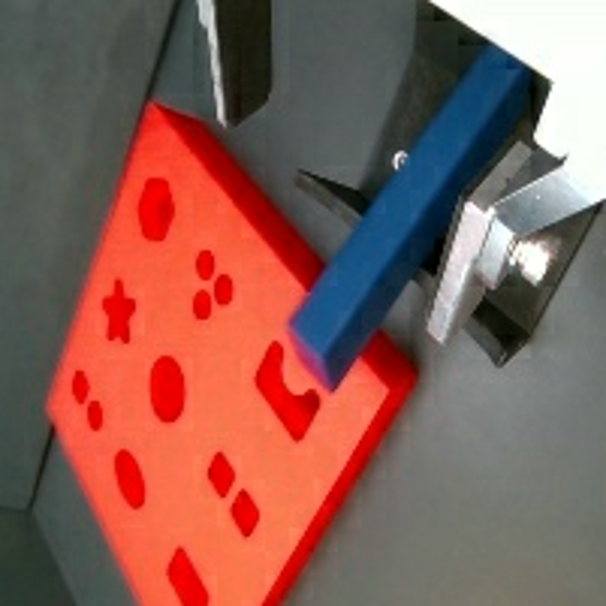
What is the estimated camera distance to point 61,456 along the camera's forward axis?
493mm

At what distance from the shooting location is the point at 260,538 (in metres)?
0.291

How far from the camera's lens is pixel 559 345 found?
0.245 m

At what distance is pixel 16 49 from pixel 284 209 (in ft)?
0.791

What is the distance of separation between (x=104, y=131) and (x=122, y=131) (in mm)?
15

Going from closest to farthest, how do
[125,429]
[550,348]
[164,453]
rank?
[550,348] → [164,453] → [125,429]

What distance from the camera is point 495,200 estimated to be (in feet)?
0.332

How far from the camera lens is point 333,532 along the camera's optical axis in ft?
1.052

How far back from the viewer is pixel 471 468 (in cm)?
27.1

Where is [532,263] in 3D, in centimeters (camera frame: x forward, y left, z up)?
(24.2, -11.8, 1.5)

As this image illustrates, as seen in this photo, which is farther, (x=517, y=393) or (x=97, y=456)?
(x=97, y=456)

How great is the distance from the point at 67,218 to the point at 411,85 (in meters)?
0.317

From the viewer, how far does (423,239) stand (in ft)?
0.684

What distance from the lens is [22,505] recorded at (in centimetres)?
52.2

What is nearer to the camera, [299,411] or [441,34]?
[441,34]

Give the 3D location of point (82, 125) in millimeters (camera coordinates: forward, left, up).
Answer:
(400, 188, 114)

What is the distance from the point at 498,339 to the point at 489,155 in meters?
0.072

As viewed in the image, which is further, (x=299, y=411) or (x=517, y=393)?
(x=299, y=411)

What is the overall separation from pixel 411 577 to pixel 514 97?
0.704ft

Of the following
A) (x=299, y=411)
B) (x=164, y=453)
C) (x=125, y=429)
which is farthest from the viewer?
(x=125, y=429)

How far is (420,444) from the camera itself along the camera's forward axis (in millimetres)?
287

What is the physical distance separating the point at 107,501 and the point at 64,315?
15.7 centimetres

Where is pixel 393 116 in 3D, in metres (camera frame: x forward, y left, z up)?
(0.284, -0.055, 0.085)
